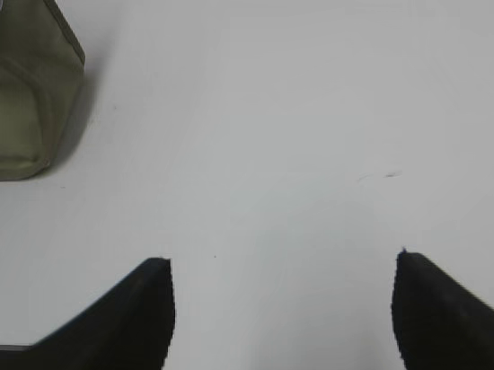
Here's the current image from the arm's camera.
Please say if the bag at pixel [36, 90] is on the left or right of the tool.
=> left
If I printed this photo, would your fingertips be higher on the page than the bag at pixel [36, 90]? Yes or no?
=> no
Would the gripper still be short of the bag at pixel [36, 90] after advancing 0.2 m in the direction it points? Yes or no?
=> yes
